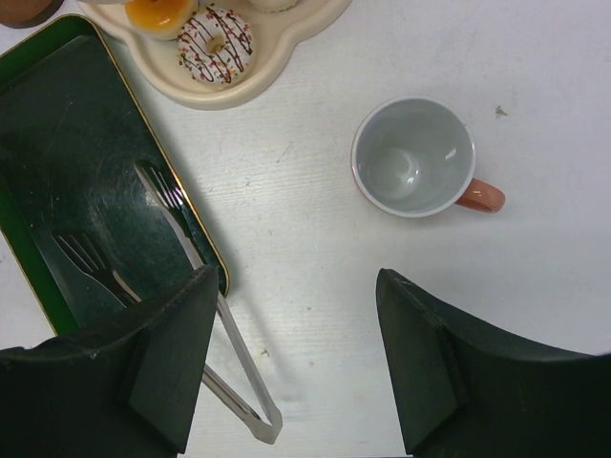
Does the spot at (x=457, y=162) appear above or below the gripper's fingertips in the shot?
above
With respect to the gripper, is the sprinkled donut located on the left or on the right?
left
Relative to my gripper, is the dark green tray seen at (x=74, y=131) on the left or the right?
left
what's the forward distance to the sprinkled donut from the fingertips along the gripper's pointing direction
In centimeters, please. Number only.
25.5
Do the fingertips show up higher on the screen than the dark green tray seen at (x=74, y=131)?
no
